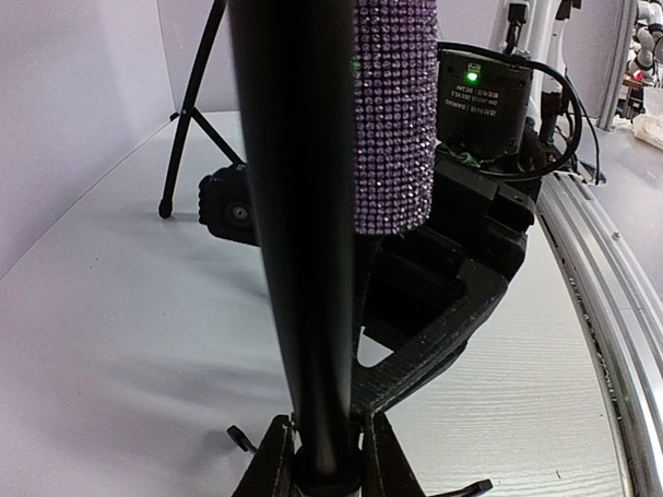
distance camera the mic stand seen at (294, 202)
Roughly is fine. Tell me briefly.

Around 0.04 m.

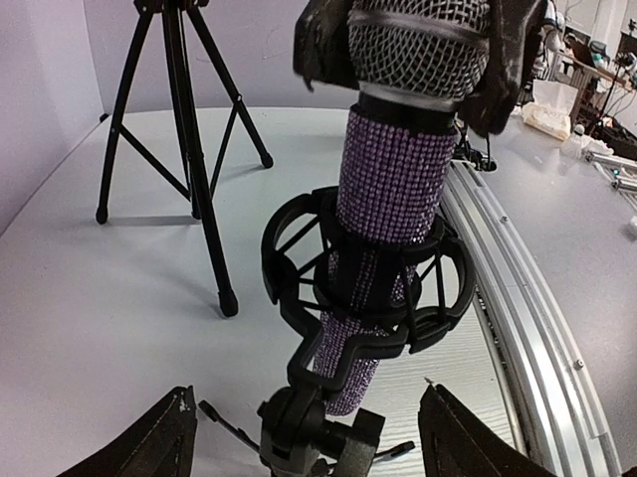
distance camera the surface at (220, 212)
Roughly is fine. Tell me briefly.

Around 0.46 m.

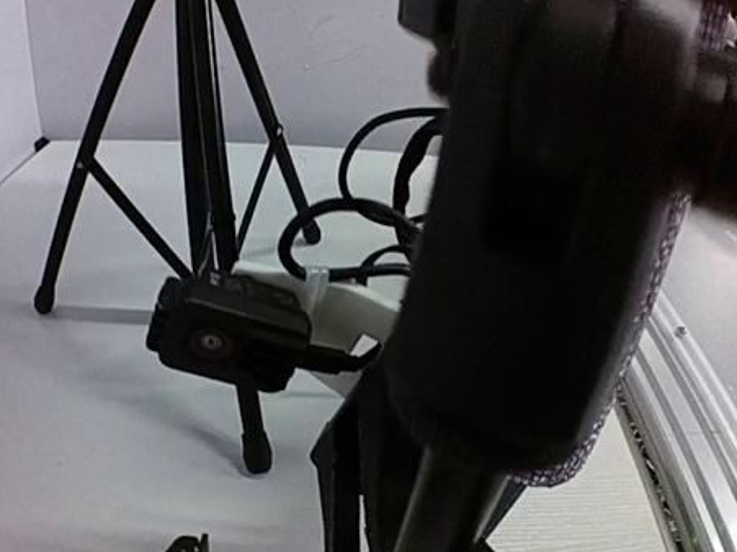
distance camera the surface at (209, 386)
Roughly is fine. Tell me briefly.

Around 0.40 m.

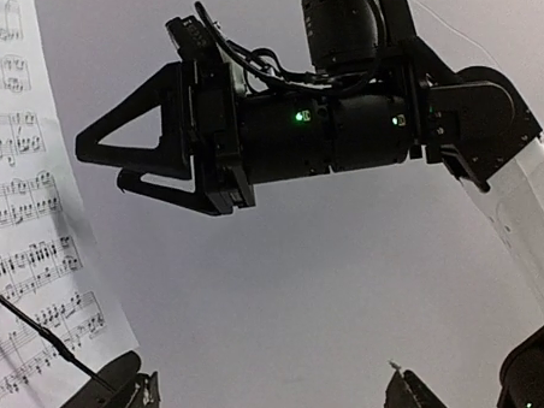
distance camera the surface at (331, 205)
Roughly is fine. Tell me briefly.

Around 0.48 m.

